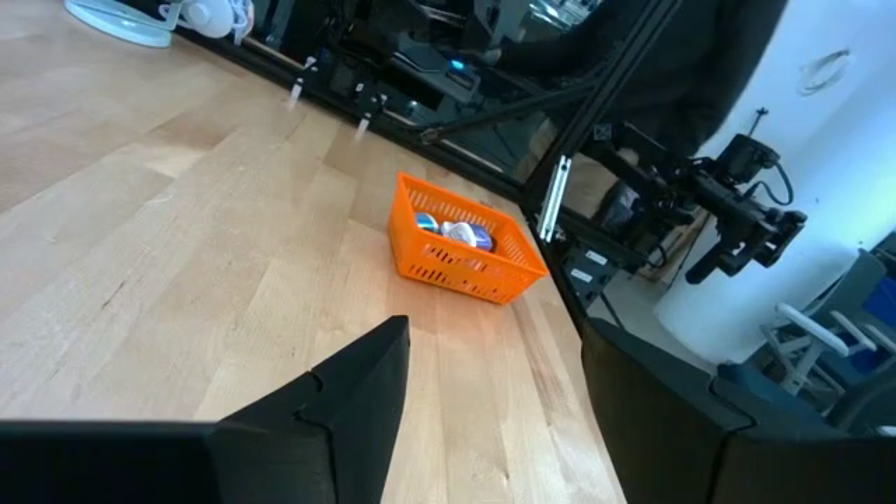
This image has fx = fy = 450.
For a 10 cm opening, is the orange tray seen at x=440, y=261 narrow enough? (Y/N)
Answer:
N
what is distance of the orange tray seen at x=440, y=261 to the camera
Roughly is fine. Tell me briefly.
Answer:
The depth of the orange tray seen at x=440, y=261 is 42 cm.
